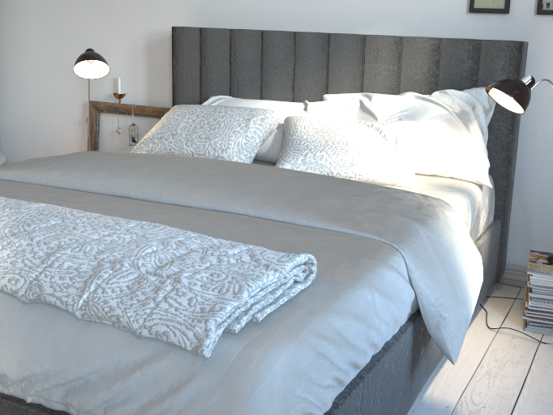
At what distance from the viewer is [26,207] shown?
1.76 metres

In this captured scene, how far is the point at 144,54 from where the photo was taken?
382cm

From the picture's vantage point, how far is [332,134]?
2.61m

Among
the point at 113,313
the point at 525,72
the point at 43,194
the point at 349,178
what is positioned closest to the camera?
the point at 113,313

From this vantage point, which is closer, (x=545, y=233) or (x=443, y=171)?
(x=443, y=171)

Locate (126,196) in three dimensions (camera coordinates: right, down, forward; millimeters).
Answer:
(-446, -33, 2187)

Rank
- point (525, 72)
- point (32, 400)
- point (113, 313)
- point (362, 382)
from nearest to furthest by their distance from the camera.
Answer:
point (113, 313)
point (32, 400)
point (362, 382)
point (525, 72)

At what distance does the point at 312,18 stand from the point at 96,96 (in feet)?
4.50

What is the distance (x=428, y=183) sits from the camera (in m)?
2.58

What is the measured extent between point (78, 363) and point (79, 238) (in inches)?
12.4

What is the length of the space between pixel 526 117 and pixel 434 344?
1274 millimetres

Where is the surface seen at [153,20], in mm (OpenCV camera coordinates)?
(-632, -966, 3750)

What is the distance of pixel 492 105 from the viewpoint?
282 centimetres

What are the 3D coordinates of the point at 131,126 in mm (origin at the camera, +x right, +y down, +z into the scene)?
(-770, -432, 3895)

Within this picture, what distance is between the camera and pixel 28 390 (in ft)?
4.61

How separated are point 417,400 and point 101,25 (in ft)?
8.96

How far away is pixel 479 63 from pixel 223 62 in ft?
3.98

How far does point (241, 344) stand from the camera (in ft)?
4.07

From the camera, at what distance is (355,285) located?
61.3 inches

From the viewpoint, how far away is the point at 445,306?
183 centimetres

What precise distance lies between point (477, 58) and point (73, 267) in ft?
6.58

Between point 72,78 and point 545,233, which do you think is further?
point 72,78

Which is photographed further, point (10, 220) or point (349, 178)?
point (349, 178)
